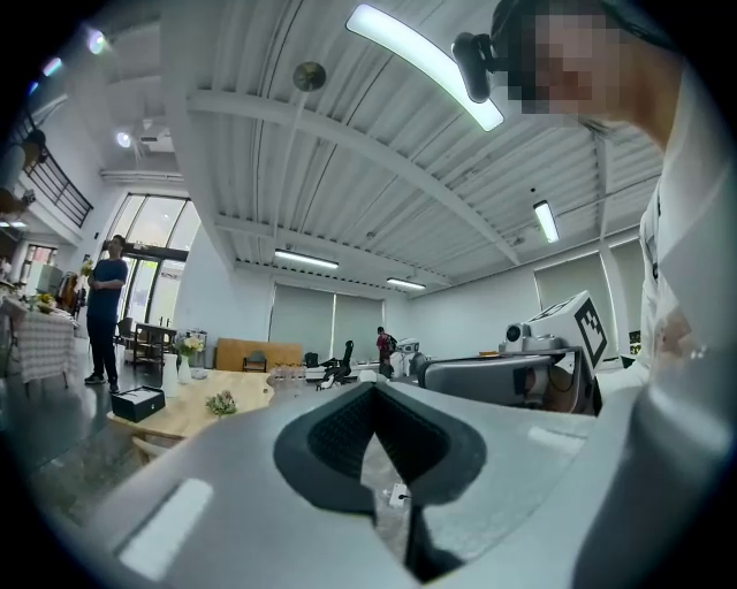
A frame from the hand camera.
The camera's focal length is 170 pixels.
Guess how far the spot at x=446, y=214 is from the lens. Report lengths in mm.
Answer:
2295 mm, roughly.
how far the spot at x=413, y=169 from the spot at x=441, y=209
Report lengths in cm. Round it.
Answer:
Looks like 88 cm.
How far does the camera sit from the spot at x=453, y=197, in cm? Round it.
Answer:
Close to 186 cm.
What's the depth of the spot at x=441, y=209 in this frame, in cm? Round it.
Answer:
Looks like 221 cm.
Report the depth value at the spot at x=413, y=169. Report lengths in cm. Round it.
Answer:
Somewhere near 154 cm.
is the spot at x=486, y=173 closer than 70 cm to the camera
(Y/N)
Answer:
N.
